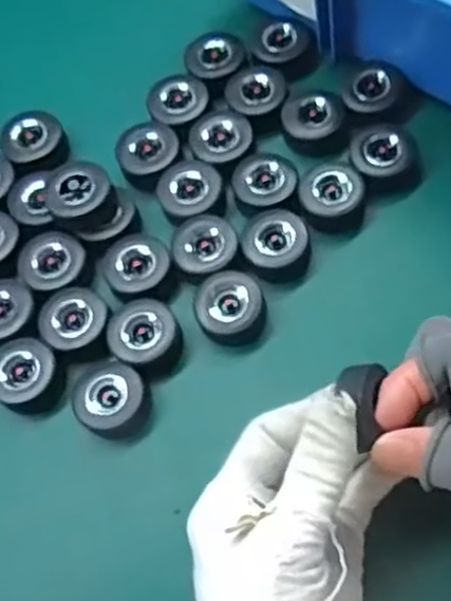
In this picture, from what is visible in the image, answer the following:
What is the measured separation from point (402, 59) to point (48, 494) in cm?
31.7

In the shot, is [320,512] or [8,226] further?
[8,226]

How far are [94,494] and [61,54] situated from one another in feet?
1.079

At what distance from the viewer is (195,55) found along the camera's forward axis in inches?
18.81

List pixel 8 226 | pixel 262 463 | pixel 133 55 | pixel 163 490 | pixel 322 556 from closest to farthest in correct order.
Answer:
pixel 322 556 < pixel 262 463 < pixel 163 490 < pixel 8 226 < pixel 133 55

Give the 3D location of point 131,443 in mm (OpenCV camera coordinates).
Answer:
(-50, 76, 399)

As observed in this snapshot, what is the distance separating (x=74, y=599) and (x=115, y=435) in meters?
0.085

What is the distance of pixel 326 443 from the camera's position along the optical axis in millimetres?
293

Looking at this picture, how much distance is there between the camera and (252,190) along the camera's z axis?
43.2 cm

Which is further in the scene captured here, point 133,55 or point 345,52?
point 133,55

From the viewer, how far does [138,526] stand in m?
0.384

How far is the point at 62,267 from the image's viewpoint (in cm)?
42.7

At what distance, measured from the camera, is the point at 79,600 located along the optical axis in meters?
0.373

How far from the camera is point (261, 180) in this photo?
0.433 meters

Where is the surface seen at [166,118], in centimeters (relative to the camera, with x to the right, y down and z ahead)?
(-3.4, -10.6, 46.3)

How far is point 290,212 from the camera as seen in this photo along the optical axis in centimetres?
42.1

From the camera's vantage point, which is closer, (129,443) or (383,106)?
(129,443)

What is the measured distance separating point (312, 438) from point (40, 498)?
6.68 inches

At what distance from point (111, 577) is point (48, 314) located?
0.143 meters

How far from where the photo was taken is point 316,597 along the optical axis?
0.268 meters

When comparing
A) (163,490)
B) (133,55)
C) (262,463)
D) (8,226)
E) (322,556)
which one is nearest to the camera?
(322,556)

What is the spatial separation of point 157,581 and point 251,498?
0.098m

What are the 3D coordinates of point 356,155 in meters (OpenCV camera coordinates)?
(0.075, -0.082, 0.432)
